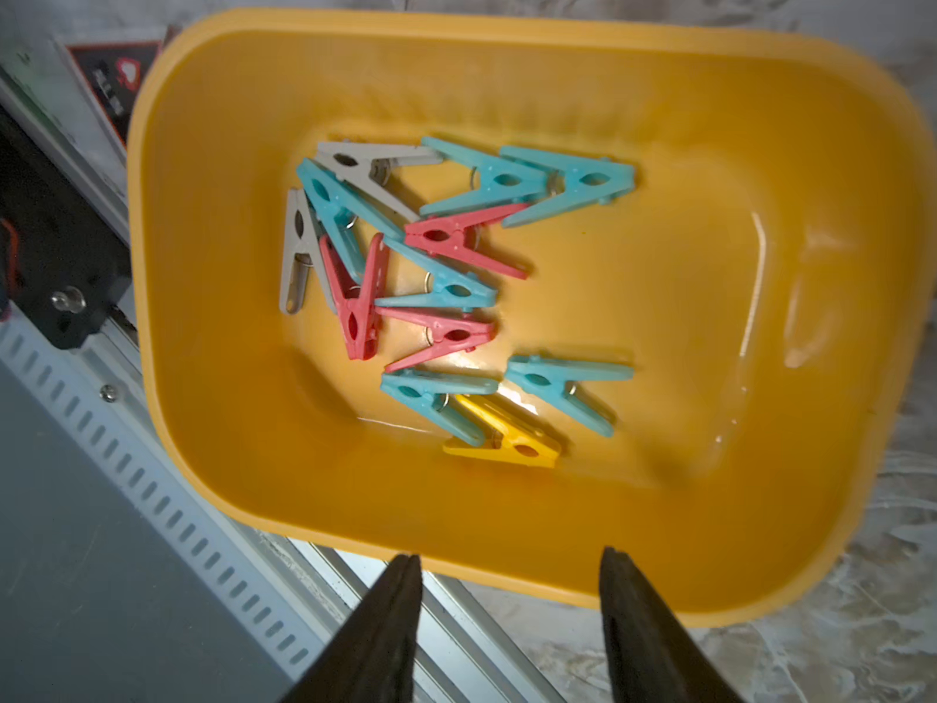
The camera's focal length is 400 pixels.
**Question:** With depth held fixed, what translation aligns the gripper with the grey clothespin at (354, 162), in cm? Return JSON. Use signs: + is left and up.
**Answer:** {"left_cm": 7.2, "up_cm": 7.9}

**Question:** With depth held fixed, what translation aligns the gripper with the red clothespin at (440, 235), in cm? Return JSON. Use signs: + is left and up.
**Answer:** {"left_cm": 3.4, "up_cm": 5.1}

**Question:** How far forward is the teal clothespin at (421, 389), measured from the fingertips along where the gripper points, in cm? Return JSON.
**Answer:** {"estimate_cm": 9.6}

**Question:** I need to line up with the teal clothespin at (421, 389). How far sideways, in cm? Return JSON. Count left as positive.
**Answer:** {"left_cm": 4.4}

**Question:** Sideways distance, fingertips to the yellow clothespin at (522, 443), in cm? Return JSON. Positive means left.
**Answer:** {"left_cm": -0.3}

